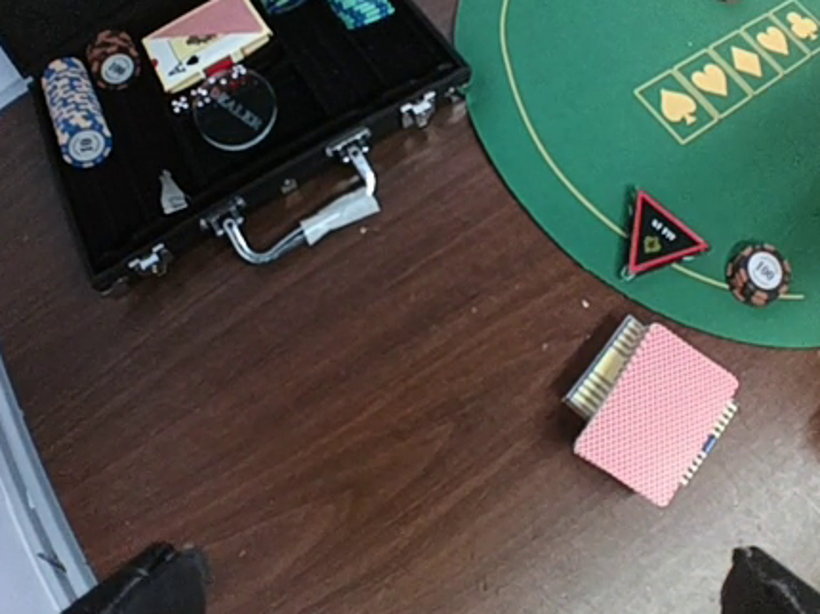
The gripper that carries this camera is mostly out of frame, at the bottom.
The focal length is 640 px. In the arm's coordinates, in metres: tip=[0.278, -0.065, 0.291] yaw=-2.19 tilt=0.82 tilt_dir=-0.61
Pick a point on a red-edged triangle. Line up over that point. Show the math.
Red-edged triangle: at (664, 241)
Where the gripper would land: (457, 536)
Error right in the picture ≈ 0.136 m
Error up in the picture ≈ 0.184 m
Picture right, in the arm's axes = (cos(yaw), sin(yaw)) = (cos(-2.19), sin(-2.19)) = (-0.580, -0.814)
Picture up, in the arm's axes = (-sin(yaw), cos(yaw)) = (0.814, -0.580)
Move = error right × picture right + error up × picture up = 0.136 × (-0.580, -0.814) + 0.184 × (0.814, -0.580) = (0.071, -0.217) m
New position = tip + move = (0.278, -0.065) + (0.071, -0.217) = (0.349, -0.282) m
Distance to move = √(0.071² + (-0.217)²) = 0.228 m
Lined up before moving (within 0.02 m)? 0.228 ≥ 0.02, so no
